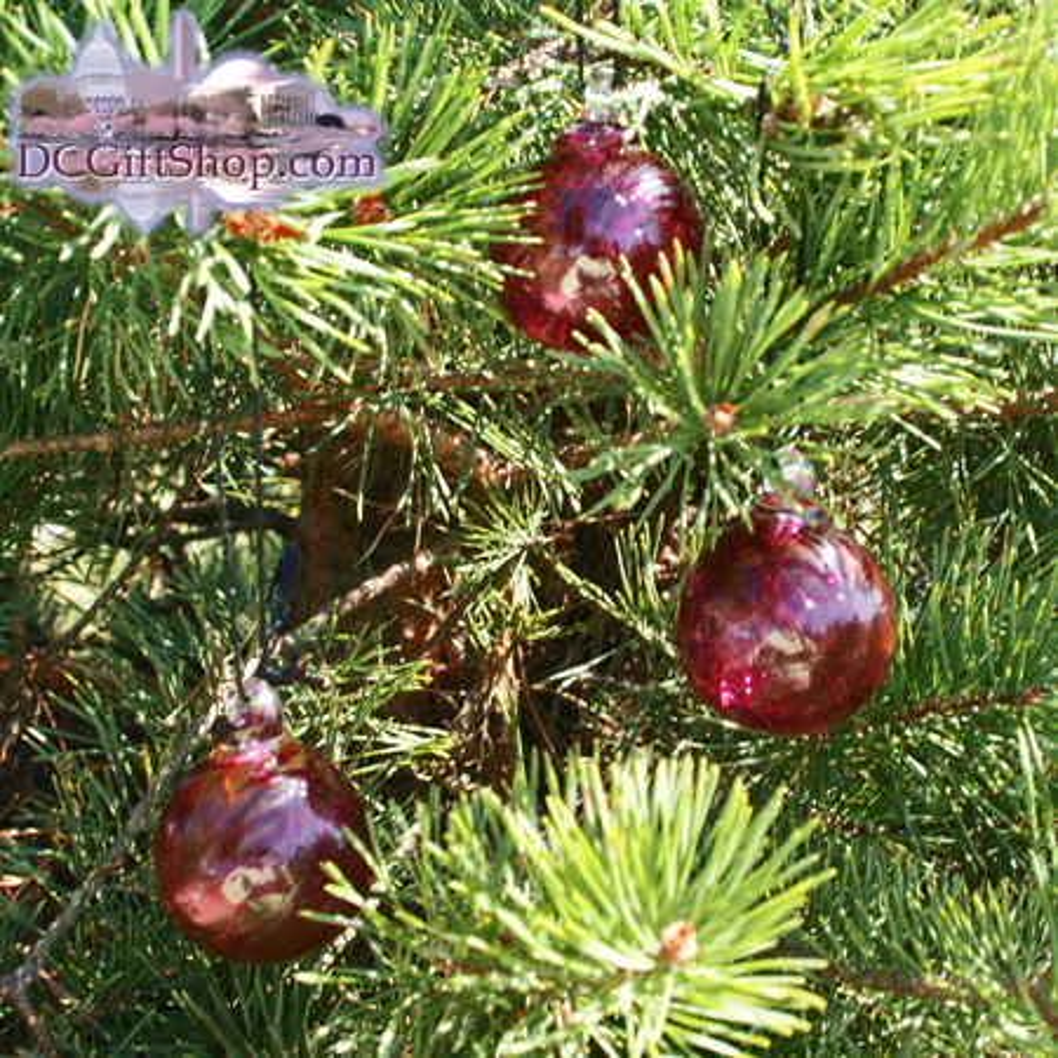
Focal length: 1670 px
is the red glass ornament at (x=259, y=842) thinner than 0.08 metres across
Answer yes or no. yes
